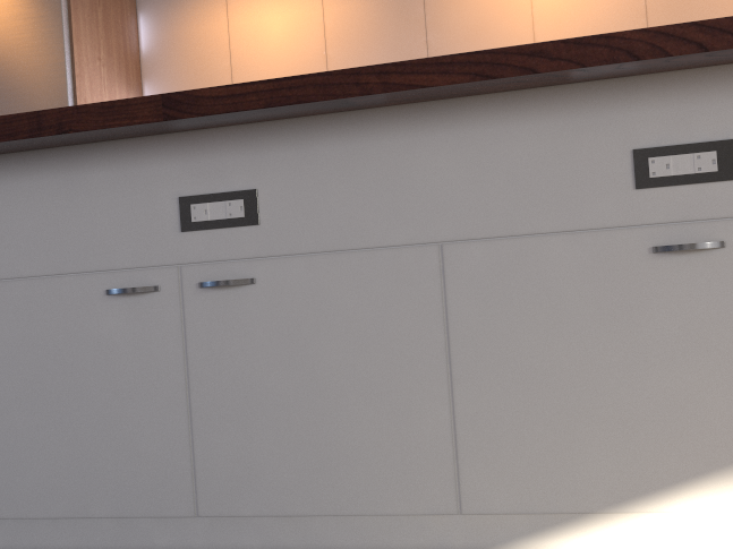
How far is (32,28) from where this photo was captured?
448cm

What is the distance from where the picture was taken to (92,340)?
2003 millimetres

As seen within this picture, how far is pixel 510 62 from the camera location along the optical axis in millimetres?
1613

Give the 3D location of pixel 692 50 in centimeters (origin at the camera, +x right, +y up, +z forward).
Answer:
(50, 35, 152)

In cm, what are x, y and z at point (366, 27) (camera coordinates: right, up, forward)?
(0, 113, 462)

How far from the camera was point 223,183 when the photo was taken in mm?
1910

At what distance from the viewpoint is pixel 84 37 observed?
4.56 m

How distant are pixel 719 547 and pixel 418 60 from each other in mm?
948

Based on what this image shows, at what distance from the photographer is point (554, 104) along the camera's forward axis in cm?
171

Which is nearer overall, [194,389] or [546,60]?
[546,60]

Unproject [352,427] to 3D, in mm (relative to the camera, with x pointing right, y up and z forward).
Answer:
(-24, -278, 1831)

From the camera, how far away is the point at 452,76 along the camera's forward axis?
1.64 m

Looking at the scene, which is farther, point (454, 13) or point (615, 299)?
point (454, 13)

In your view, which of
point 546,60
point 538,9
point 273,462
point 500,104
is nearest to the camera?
point 546,60

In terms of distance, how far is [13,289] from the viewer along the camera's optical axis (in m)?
2.06

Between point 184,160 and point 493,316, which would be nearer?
point 493,316

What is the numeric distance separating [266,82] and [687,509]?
1018 mm

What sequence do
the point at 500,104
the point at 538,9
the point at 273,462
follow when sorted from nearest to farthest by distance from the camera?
the point at 500,104
the point at 273,462
the point at 538,9

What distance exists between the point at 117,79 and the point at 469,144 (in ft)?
11.1

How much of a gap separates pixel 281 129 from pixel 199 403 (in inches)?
21.3

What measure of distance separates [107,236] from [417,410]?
2.31 feet

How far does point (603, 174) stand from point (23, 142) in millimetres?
1085

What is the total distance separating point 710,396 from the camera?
163cm
